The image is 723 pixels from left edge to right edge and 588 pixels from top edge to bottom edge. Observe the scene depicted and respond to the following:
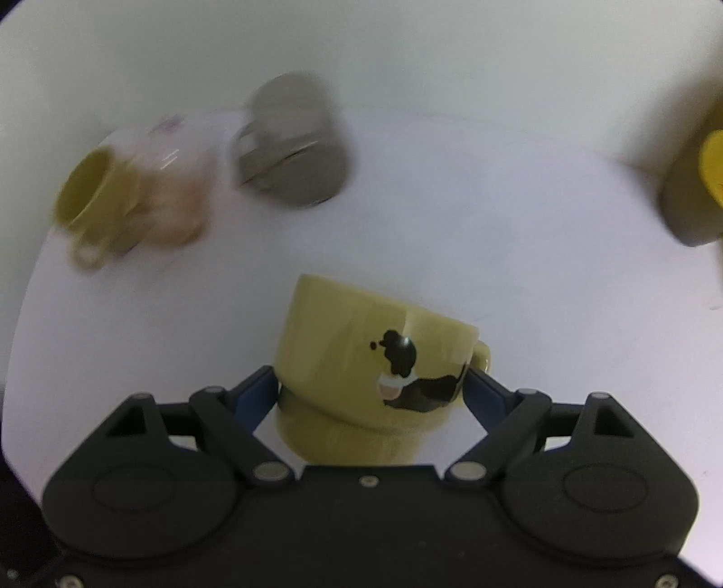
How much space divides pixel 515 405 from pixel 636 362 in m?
0.178

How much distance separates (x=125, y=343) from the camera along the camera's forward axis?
22.0 cm

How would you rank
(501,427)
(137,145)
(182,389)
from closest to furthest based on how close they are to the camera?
1. (501,427)
2. (182,389)
3. (137,145)

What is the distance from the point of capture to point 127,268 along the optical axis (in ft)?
0.800

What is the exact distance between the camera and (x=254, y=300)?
22.3cm

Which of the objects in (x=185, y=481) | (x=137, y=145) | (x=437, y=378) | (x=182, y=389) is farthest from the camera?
(x=137, y=145)

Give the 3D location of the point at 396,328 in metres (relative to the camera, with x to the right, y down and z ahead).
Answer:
(0.008, 0.007, 0.097)

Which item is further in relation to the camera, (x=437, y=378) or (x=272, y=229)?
(x=272, y=229)

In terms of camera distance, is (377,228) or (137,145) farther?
(137,145)

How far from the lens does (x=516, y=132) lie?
0.259 m

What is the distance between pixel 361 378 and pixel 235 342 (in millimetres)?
145

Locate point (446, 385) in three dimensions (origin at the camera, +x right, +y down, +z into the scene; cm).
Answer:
(2.5, 2.6, 10.6)

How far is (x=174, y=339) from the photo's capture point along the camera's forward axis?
21.8 cm

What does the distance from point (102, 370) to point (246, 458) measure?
0.253m

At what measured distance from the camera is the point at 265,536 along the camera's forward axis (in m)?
0.041

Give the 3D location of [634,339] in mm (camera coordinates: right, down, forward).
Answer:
(196, 26, 192)

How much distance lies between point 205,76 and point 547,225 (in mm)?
338

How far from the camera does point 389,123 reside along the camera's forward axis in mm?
269

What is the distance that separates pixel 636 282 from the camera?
205 mm

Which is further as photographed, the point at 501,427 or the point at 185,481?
the point at 501,427

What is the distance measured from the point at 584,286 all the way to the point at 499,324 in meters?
0.077

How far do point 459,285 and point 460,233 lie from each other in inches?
1.56

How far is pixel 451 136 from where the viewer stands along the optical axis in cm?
26.0
